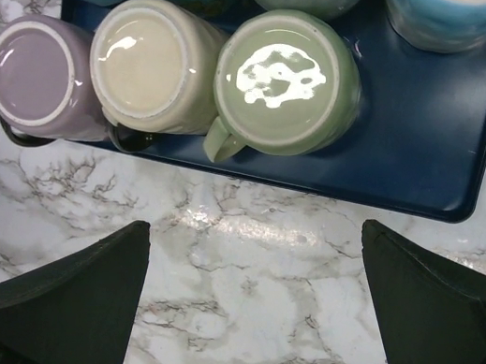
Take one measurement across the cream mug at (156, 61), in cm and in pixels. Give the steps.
Physical size ~ 8.1 cm
Edges: (145, 131), (166, 1)
Size in pixels = sqrt((166 - 145)**2 + (131 - 1)**2) = 132 px
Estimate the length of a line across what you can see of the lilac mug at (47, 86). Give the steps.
Physical size ~ 8.2 cm
Edges: (47, 16), (47, 138)
Size in pixels = 138 - 16 = 122 px
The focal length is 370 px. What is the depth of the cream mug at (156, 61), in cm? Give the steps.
Depth = focal length * physical size / size in pixels = 370 * 8.1 / 132 = 22.7 cm
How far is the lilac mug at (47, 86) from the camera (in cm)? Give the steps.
Depth = focal length * physical size / size in pixels = 370 * 8.2 / 122 = 24.9 cm
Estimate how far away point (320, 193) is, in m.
0.293
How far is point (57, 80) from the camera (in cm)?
24.5
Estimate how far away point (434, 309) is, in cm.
8.3
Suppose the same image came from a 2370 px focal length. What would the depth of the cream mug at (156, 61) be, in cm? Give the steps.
Depth = focal length * physical size / size in pixels = 2370 * 8.1 / 132 = 145.4 cm
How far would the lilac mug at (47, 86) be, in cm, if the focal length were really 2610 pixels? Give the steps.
Depth = focal length * physical size / size in pixels = 2610 * 8.2 / 122 = 175.4 cm
